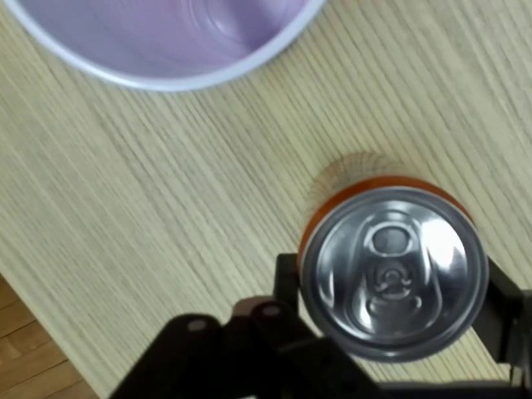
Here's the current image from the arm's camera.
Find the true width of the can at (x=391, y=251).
about 56 millimeters
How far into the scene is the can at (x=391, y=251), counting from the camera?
about 140 millimeters
